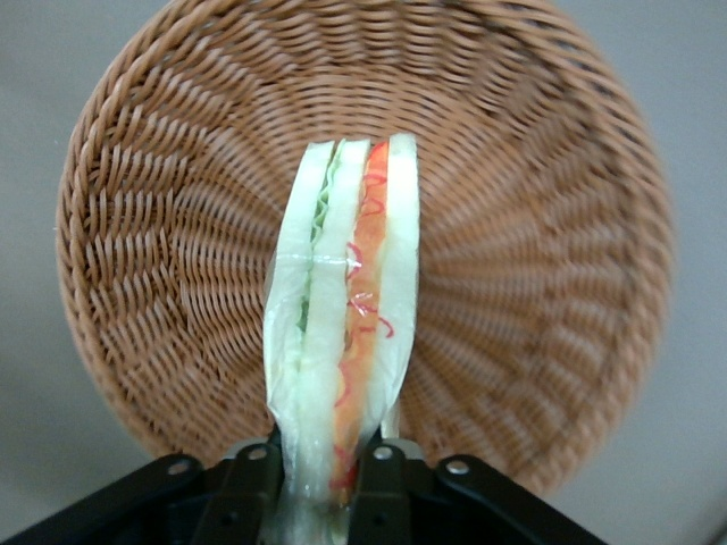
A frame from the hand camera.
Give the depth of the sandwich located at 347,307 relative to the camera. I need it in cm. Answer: 14.8 cm, roughly.
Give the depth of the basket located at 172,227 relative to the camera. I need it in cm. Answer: 25.6 cm, roughly.
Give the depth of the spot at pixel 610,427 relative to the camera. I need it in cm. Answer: 20.8 cm, roughly.
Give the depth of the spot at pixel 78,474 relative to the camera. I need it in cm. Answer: 31.6 cm, roughly.
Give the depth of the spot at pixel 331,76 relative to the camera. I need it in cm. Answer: 22.8 cm, roughly.
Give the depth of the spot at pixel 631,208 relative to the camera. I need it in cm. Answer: 18.8 cm, roughly.
